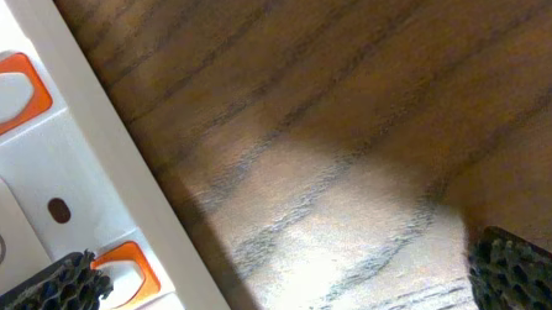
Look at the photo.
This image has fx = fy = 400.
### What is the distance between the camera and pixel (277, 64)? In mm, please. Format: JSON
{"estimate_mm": 101}

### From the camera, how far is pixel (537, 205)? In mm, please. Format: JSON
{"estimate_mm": 96}

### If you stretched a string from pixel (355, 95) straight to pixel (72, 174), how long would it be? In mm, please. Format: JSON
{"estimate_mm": 74}

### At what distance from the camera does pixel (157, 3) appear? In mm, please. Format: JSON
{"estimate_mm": 104}

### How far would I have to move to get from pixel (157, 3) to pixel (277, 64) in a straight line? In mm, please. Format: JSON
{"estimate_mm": 37}

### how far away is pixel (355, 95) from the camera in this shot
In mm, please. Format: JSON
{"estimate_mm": 99}

